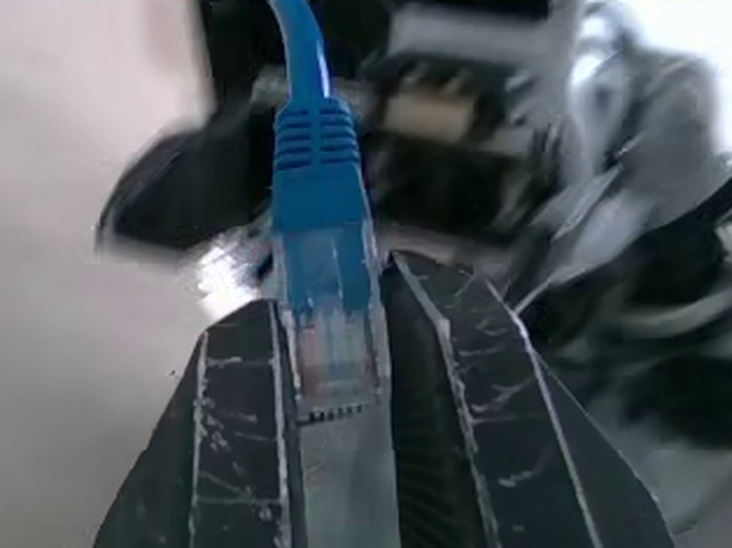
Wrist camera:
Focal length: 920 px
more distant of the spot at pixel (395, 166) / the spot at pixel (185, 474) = spot at pixel (395, 166)
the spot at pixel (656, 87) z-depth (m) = 0.299
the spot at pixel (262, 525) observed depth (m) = 0.062
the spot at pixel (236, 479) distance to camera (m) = 0.065
